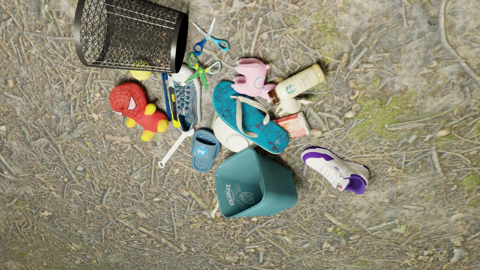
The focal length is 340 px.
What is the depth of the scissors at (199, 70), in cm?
103.7
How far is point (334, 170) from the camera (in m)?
1.102
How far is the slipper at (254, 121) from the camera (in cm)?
106.1
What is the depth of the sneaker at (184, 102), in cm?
110.6
